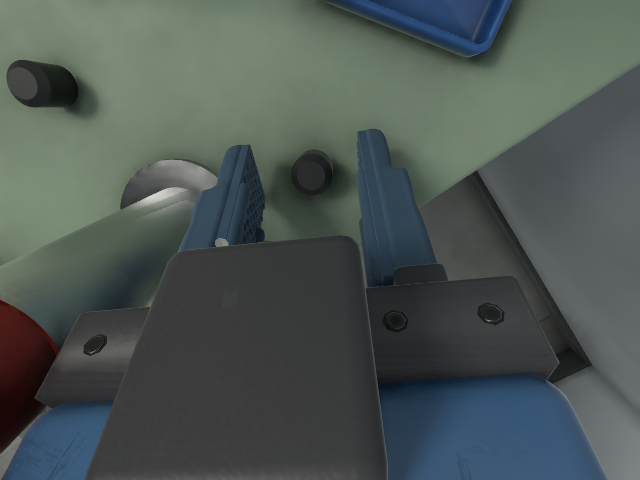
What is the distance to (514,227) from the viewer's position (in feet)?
2.901

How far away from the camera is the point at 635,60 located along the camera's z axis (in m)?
0.151

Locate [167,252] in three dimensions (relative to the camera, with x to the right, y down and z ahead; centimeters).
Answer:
(-5.5, 0.4, 12.9)

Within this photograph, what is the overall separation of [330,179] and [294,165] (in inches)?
0.65

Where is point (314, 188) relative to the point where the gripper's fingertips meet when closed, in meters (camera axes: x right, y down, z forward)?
(0.003, 0.010, 0.000)

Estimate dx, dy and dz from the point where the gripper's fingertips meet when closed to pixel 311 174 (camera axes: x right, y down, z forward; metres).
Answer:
(0.002, 0.004, -0.002)

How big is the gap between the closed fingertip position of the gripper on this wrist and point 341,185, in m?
0.025

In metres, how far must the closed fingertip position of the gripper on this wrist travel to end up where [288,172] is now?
0.021

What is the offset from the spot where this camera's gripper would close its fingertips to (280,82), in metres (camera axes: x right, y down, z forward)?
(-0.012, -0.038, 0.005)

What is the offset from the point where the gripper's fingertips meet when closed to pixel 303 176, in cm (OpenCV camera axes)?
(-0.2, 0.5, -0.2)

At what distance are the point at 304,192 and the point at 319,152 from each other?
0.020 metres

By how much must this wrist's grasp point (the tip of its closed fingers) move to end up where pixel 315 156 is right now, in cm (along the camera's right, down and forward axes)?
(0.3, -0.4, -0.3)

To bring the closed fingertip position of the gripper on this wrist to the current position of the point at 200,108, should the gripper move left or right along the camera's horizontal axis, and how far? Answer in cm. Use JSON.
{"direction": "left", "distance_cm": 4.9}

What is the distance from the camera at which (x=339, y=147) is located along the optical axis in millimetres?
168

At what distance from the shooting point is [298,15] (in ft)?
0.494

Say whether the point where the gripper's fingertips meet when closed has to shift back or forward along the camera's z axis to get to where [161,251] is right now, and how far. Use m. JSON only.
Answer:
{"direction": "back", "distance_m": 0.029}

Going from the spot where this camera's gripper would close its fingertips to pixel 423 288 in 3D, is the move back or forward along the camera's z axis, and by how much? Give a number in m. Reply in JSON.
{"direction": "back", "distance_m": 0.081}

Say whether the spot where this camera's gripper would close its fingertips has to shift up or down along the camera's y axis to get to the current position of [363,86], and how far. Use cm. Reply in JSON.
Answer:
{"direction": "up", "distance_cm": 3.6}

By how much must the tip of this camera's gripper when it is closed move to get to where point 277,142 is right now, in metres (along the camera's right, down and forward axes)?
(-0.015, -0.014, 0.014)

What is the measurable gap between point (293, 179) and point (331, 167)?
17 mm
